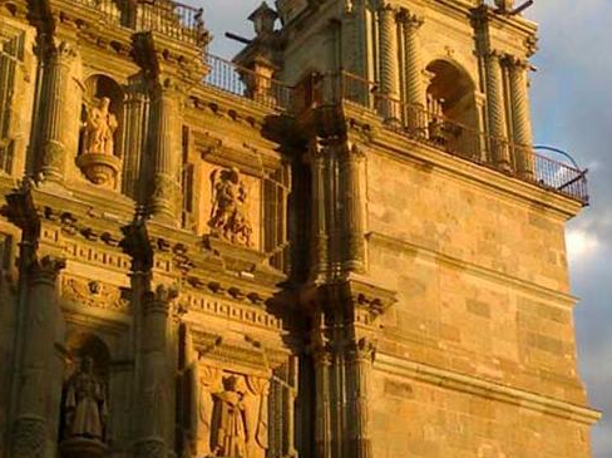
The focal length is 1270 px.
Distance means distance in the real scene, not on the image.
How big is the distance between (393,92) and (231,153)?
12.5ft

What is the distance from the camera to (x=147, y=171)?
1888cm

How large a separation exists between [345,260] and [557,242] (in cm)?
514

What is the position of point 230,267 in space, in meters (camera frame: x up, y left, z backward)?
(-0.59, 1.15, -19.29)

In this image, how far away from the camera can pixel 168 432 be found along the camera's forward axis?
17.0m

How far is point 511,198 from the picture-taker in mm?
22521

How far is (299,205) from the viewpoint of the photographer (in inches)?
823

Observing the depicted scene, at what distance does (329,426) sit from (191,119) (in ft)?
17.6

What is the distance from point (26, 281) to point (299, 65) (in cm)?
960

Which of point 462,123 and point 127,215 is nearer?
point 127,215

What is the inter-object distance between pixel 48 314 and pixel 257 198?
4.82 m

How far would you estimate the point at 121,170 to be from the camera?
1885 centimetres

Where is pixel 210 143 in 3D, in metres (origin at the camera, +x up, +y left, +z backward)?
(1.36, 1.53, -20.27)

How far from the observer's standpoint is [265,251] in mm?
20069

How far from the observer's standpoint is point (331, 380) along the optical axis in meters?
18.9

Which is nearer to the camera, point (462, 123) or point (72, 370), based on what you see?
point (72, 370)

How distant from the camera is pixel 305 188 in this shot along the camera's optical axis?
21.0 m

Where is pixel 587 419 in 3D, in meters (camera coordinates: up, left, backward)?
(-3.26, -4.82, -21.47)

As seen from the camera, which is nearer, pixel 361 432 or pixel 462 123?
pixel 361 432

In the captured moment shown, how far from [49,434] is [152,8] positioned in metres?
7.34

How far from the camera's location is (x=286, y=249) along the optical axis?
2026 cm
